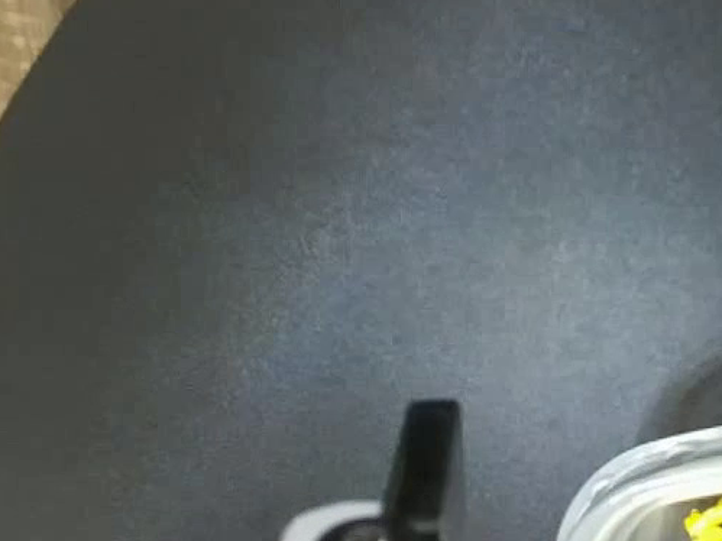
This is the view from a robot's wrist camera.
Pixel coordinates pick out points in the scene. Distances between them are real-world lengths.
spatial distance the spot at column 238, row 522 to the spot at column 372, row 133	6 inches.
depth of the spot at column 238, row 522	15 inches.
the spot at column 52, row 308 z-depth	16 inches.
the spot at column 31, row 86 distance from viewpoint	16 inches.
